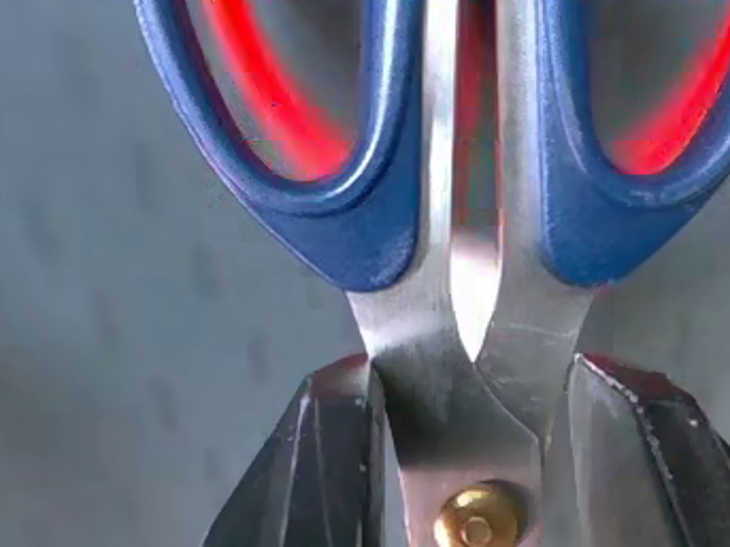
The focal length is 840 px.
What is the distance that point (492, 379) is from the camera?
0.097 m

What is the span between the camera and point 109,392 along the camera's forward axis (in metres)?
0.201

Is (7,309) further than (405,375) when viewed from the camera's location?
Yes

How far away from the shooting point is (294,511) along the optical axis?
0.237ft

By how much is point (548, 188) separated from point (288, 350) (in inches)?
4.93

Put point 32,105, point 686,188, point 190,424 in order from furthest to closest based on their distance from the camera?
point 190,424 → point 32,105 → point 686,188

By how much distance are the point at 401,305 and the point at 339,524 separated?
0.031 meters

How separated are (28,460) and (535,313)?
0.516ft

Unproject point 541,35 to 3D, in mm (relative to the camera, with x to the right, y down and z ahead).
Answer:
(17, -23, 82)

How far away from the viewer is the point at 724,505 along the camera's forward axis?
0.232 ft

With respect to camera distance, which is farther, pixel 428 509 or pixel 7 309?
pixel 7 309

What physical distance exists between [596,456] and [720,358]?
14.5 cm

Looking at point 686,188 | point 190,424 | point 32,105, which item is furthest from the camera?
point 190,424

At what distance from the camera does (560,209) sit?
0.085 m

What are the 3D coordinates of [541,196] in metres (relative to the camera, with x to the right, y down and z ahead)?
(0.018, -0.008, 0.086)

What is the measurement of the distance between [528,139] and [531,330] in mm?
23

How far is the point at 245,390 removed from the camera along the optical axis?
0.671 ft

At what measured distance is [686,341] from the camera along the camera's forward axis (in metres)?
0.215

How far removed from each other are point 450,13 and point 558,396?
1.78 inches

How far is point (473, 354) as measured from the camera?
0.096 meters

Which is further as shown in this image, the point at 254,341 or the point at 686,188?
the point at 254,341

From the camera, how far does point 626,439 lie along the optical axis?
0.270ft

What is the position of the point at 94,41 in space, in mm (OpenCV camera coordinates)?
(-53, -45, 169)
